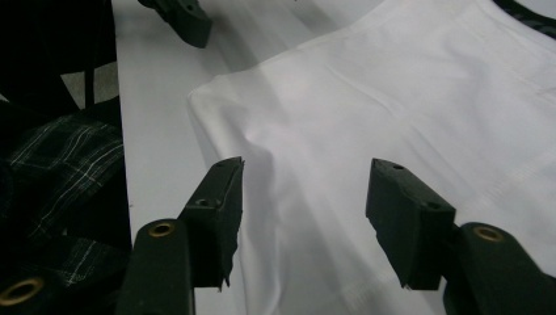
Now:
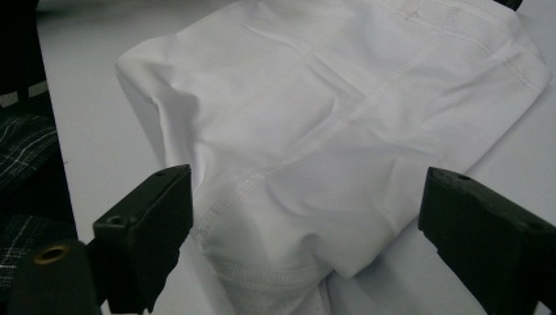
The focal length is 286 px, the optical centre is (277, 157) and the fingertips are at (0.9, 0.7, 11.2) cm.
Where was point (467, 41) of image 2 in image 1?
out of view
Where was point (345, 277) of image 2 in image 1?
out of view
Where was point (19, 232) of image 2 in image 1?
[82, 257]
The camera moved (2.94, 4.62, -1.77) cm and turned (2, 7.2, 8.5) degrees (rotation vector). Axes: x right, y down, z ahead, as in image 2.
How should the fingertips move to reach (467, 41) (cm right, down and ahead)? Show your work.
In image 1: out of view, so can't triangulate
Depth ≈ 18.5 cm
Right of the camera = (x − centre x) × depth ÷ focal length = (467 − 277) × 18.5 ÷ 286 = 12.3 cm
Down from the camera = (y − centre y) × depth ÷ focal length = (41 − 157) × 18.5 ÷ 286 = -7.5 cm
From the fingertips = (right, down, depth) − fingertips = (12.3, -7.5, 18.5) − (0.9, 0.7, 11.2) = (11.4, -8.2, 7.3) cm
If I closed now, would that point be between the fingertips? no
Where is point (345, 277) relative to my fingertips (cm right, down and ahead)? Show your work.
In image 1: out of view, so can't triangulate
Depth ≈ 11.7 cm
Right of the camera = (x − centre x) × depth ÷ focal length = (345 − 277) × 11.7 ÷ 286 = 2.8 cm
Down from the camera = (y − centre y) × depth ÷ focal length = (277 − 157) × 11.7 ÷ 286 = 4.9 cm
From the fingertips = (right, down, depth) − fingertips = (2.8, 4.9, 11.7) − (0.9, 0.7, 11.2) = (1.9, 4.2, 0.5) cm
If I closed now, would that point be between the fingertips? no
